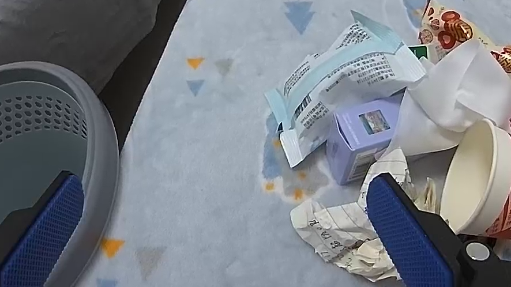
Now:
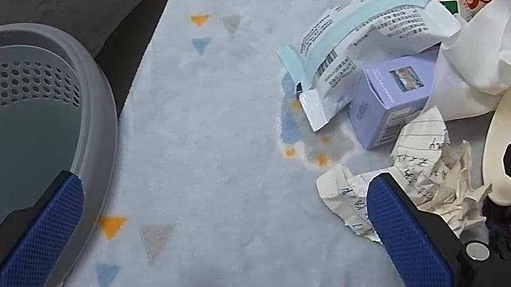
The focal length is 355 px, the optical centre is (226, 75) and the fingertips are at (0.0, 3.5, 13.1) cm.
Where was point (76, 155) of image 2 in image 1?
[83, 186]
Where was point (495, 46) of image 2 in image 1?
[455, 90]
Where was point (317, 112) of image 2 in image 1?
[294, 150]
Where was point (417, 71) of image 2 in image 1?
[385, 114]
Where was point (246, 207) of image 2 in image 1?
[229, 235]
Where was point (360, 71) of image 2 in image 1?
[332, 114]
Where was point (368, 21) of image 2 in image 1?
[339, 69]
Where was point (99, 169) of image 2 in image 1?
[102, 196]
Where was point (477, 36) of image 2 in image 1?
[442, 79]
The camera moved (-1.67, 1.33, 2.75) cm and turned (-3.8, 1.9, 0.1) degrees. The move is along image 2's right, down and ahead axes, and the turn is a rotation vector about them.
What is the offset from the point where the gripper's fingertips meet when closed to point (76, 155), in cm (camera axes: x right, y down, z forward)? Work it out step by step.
Match in image 1: (83, 186)
Lens distortion: too large to triangulate
Depth ≈ 18.6 cm
Right of the camera ≈ -8.5 cm
Down from the camera ≈ 4.6 cm
From the fingertips = (right, down, depth) − fingertips = (-8.5, 4.6, 18.6) − (0.0, 3.5, 13.1) = (-8.5, 1.1, 5.5) cm
Between the fingers? no
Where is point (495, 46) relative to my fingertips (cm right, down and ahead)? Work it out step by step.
Match in image 1: (455, 90)
Lens distortion: too large to triangulate
Depth ≈ 15.7 cm
Right of the camera ≈ 15.1 cm
Down from the camera ≈ -1.6 cm
From the fingertips = (right, down, depth) − fingertips = (15.1, -1.6, 15.7) − (0.0, 3.5, 13.1) = (15.1, -5.1, 2.6) cm
Between the fingers? no
